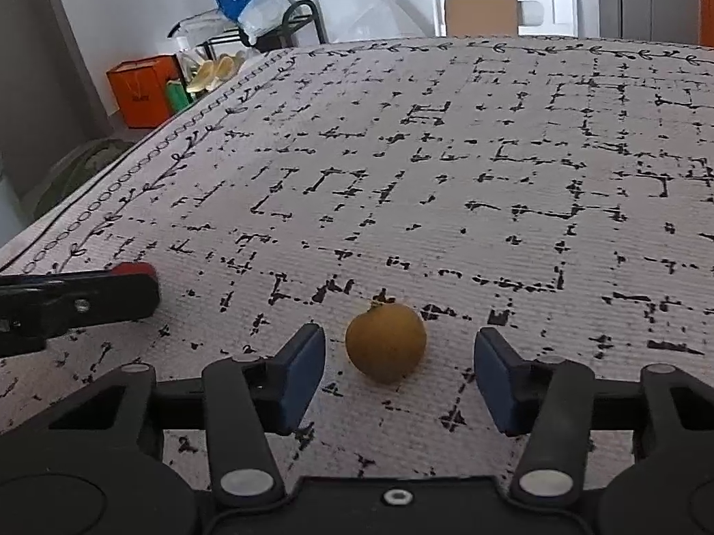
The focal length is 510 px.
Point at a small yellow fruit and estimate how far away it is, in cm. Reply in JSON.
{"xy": [385, 338], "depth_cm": 15.9}
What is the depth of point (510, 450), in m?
0.140
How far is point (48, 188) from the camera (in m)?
2.129
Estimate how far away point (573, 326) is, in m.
0.171
